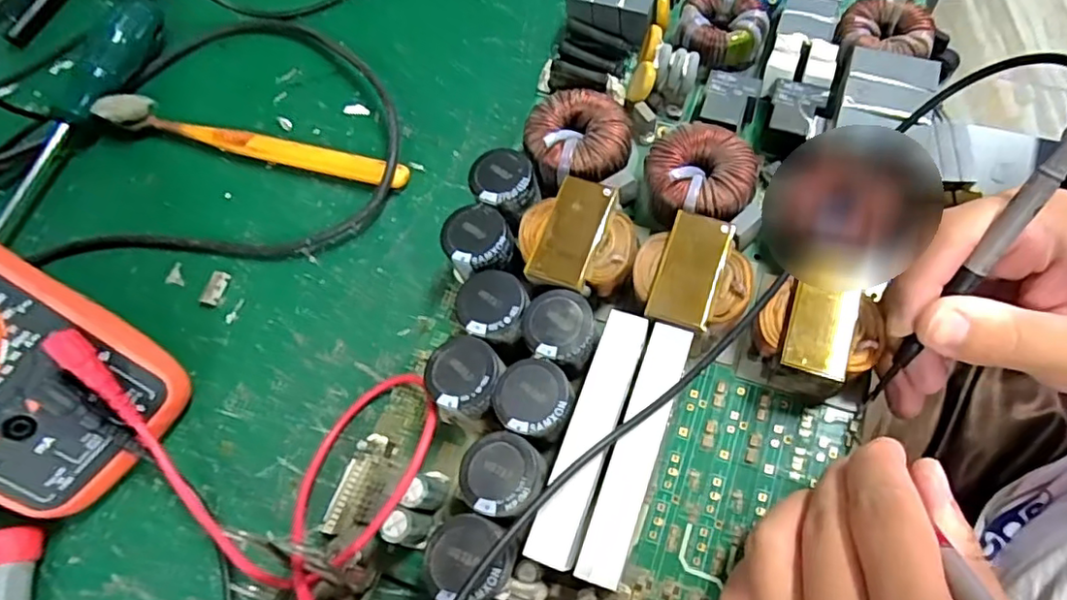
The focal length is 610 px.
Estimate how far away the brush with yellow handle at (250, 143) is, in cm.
33.0
